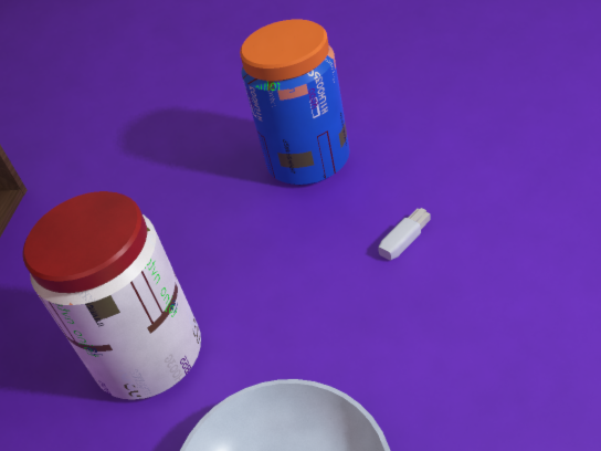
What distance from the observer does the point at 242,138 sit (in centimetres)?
68.7

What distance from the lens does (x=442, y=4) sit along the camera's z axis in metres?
0.797

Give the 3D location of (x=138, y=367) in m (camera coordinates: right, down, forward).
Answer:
(-0.107, 0.094, 0.457)

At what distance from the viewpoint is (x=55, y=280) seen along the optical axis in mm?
400

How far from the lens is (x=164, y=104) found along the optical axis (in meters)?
0.759

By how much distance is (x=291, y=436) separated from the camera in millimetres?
442

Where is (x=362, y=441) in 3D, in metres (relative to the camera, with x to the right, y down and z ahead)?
(0.037, 0.128, 0.419)

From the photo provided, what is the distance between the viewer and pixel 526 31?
72.9 centimetres

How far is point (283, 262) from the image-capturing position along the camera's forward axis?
1.832 ft

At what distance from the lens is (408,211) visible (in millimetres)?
575

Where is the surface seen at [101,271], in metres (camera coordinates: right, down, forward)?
(-0.116, 0.027, 0.401)

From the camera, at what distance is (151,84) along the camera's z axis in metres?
0.794
